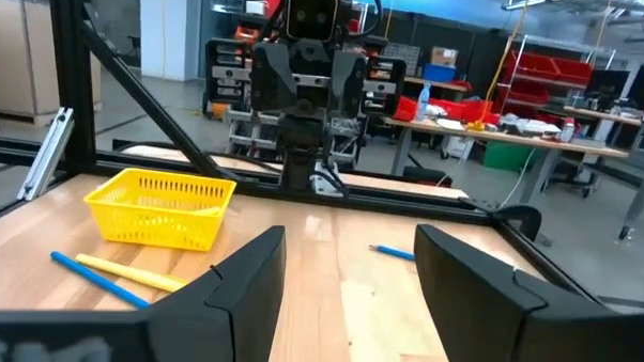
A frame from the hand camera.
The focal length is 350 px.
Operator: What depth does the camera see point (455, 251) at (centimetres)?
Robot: Roughly 8.4 centimeters.
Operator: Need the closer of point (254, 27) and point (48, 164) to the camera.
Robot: Point (48, 164).
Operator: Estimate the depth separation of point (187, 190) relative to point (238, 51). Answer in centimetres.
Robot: Roughly 17.8 centimeters.
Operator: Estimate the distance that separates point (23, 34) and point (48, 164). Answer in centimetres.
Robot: Roughly 347.1 centimeters.
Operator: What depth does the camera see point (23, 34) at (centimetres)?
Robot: Roughly 288.6 centimeters.
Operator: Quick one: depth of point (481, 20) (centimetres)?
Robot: Roughly 454.6 centimeters.
